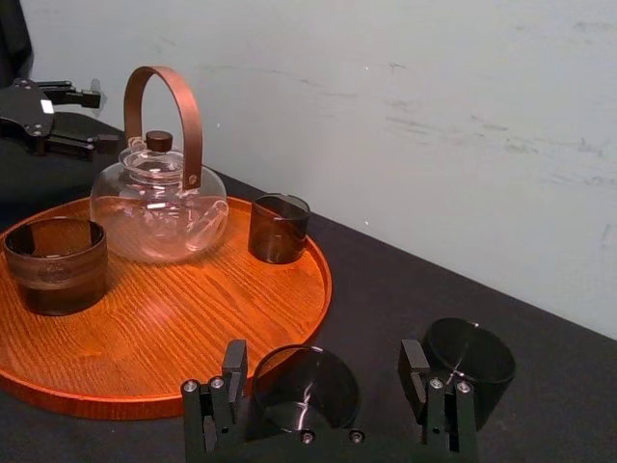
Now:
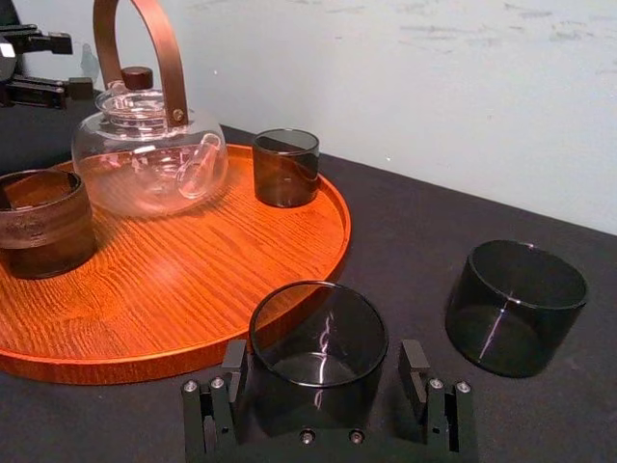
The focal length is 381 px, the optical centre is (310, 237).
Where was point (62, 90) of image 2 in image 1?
[92, 146]
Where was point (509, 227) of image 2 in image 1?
[464, 297]
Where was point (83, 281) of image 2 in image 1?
[95, 321]
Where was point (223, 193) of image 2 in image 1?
[219, 244]
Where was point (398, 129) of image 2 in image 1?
[377, 199]
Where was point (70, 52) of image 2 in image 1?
[97, 106]
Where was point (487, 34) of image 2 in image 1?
[456, 135]
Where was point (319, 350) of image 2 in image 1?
[302, 401]
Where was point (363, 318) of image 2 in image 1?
[341, 379]
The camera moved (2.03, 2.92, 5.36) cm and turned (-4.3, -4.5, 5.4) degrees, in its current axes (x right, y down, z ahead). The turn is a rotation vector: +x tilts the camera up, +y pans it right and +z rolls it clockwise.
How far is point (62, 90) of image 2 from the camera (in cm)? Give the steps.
Same point in image 1: (92, 146)
Lens distortion: small
Corrected for the turn = (92, 146) rotated by (4.3, 4.5, -5.4) degrees = (118, 139)
Parallax in x = 118 − 62 = 56 px
Pixels from centre = 118 − 310 = -192 px
Depth = (focal length × move right − pixels from centre × move ahead) ÷ parallax = (381 × 2.03 − (-192) × 5.36) ÷ 56 = (773.43 − (-1029.12)) ÷ 56 = 1802.55 ÷ 56 = 32.2 cm
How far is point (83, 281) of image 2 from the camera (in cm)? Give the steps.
Same point in image 1: (95, 321)
Lens distortion: small
Corrected for the turn = (95, 321) rotated by (4.3, 4.5, -5.4) degrees = (143, 306)
Parallax in x = 143 − 83 = 60 px
Pixels from centre = 143 − 310 = -167 px
Depth = (focal length × move right − pixels from centre × move ahead) ÷ parallax = (381 × 2.03 − (-167) × 5.36) ÷ 60 = (773.43 − (-895.12)) ÷ 60 = 1668.55 ÷ 60 = 27.8 cm
